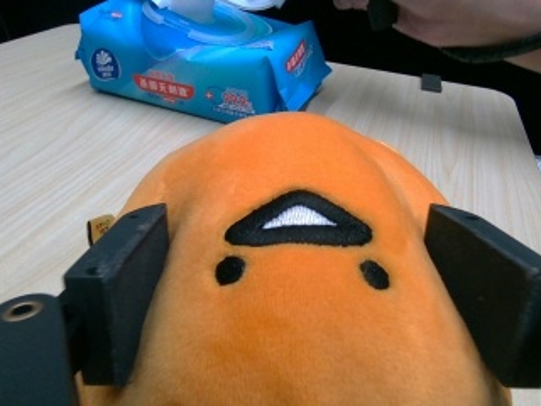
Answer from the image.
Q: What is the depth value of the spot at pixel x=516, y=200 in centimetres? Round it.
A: The spot at pixel x=516, y=200 sits about 25 cm away.
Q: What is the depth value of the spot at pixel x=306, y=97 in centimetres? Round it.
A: The spot at pixel x=306, y=97 sits about 32 cm away.
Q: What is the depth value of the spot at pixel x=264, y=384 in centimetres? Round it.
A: The spot at pixel x=264, y=384 sits about 6 cm away.
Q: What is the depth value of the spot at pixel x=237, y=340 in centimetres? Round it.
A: The spot at pixel x=237, y=340 sits about 7 cm away.
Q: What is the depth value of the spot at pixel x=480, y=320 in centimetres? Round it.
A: The spot at pixel x=480, y=320 sits about 8 cm away.
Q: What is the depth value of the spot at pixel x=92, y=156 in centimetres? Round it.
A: The spot at pixel x=92, y=156 sits about 27 cm away.
